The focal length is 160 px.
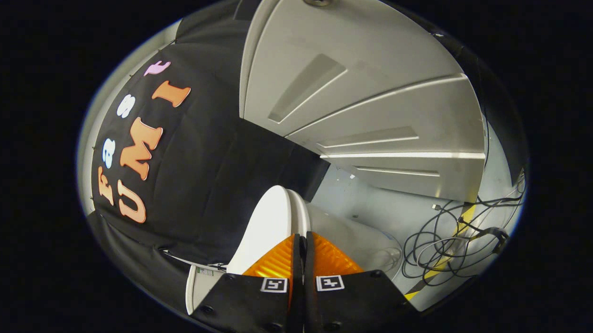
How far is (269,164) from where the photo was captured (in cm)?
101.6

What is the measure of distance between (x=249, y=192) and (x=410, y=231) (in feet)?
3.085

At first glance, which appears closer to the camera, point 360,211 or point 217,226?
point 360,211

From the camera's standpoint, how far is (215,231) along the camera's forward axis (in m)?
0.962

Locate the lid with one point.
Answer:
(274, 220)

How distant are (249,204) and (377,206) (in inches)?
32.16

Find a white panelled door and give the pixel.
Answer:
(374, 91)

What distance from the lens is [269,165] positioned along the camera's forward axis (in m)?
1.019

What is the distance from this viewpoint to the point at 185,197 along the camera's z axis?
0.821 meters

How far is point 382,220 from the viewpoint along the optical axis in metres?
0.508

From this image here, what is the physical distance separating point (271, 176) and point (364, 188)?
610 mm

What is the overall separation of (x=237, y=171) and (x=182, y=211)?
540mm

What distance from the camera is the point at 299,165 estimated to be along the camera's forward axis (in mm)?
1101

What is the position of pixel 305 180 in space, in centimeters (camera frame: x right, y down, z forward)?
(6.6, 11.6, 114.4)

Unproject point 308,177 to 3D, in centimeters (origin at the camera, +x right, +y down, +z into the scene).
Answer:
(8.8, 9.3, 115.0)

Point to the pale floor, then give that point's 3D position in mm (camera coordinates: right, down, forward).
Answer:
(374, 206), at (329, 190, 576)

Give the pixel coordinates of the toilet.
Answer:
(355, 234)

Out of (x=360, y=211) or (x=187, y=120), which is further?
(x=187, y=120)

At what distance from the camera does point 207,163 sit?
856 millimetres

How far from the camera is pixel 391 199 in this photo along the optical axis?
515 mm

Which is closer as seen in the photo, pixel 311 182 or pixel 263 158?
pixel 263 158
